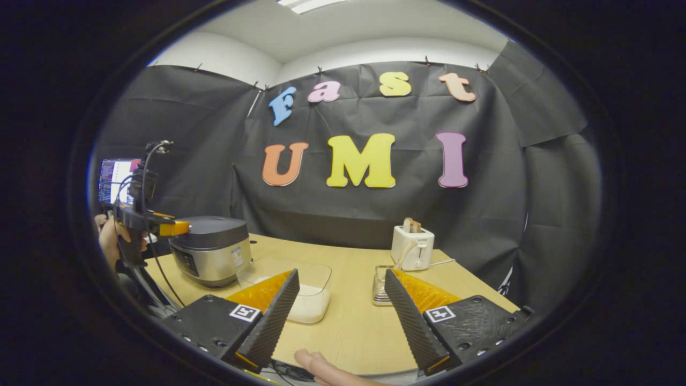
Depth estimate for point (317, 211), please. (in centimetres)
92.1 centimetres.

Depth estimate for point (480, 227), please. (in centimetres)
66.7 centimetres.

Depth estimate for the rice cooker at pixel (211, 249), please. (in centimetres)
35.7 centimetres.

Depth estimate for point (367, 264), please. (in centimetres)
68.1 centimetres.

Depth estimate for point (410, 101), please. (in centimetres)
73.0 centimetres.

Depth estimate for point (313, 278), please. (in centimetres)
44.1 centimetres.

